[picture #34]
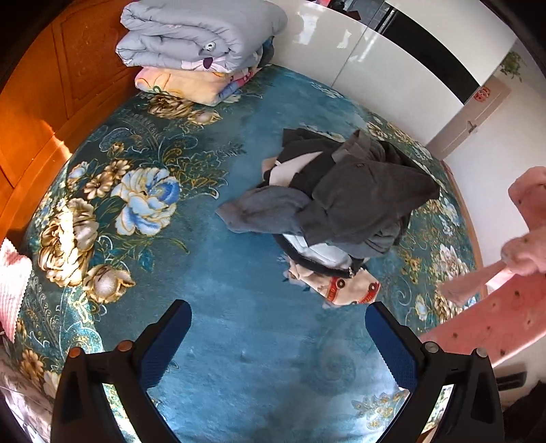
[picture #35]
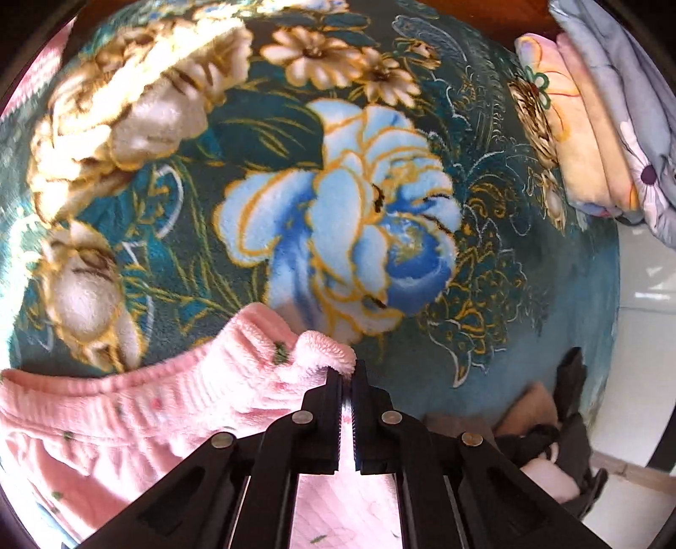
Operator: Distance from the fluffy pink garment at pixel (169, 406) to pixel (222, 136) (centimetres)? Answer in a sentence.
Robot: That's roughly 17.8 centimetres.
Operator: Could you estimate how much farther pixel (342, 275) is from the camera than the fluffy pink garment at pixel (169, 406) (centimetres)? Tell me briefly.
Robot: Looks like 5.4 centimetres.
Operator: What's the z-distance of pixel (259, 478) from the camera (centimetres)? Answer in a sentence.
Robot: The camera is 4.7 centimetres from pixel (259, 478).
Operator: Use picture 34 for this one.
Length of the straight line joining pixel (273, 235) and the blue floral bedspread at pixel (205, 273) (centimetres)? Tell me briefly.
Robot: Roughly 16.1 centimetres.
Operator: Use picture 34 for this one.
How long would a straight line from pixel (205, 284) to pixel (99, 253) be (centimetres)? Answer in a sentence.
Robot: That's roughly 25.8 centimetres.
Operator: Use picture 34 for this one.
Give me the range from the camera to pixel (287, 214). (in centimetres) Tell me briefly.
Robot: Somewhere near 39.6 centimetres.
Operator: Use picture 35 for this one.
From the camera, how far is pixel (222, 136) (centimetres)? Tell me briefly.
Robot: Depth: 14.0 centimetres.
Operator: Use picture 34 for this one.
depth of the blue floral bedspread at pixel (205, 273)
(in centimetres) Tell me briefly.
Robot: Approximately 39.2 centimetres.
